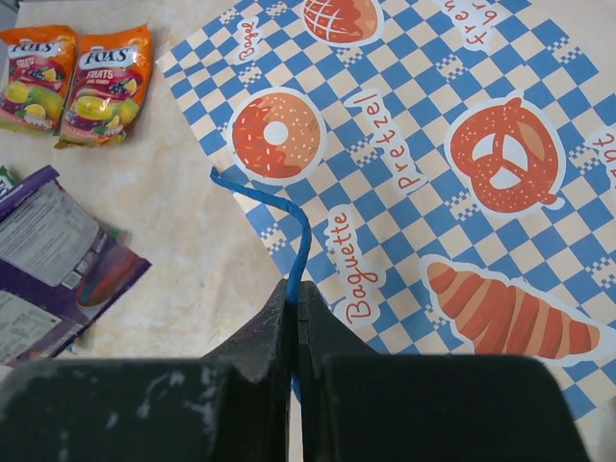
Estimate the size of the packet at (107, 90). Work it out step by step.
Real size ≈ 15.9 cm
Edges: (95, 144), (121, 32)
Size in pixels = √((121 - 95)² + (144 - 32)²) = 115 px
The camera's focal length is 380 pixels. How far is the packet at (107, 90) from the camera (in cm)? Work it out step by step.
Distance = focal length × real size / size in pixels = 380 × 15.9 / 115 = 52.5 cm
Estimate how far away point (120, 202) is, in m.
0.50
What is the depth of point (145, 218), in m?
0.48
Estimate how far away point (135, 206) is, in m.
0.49
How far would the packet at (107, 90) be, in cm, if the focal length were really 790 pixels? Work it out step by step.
Distance = focal length × real size / size in pixels = 790 × 15.9 / 115 = 109.2 cm
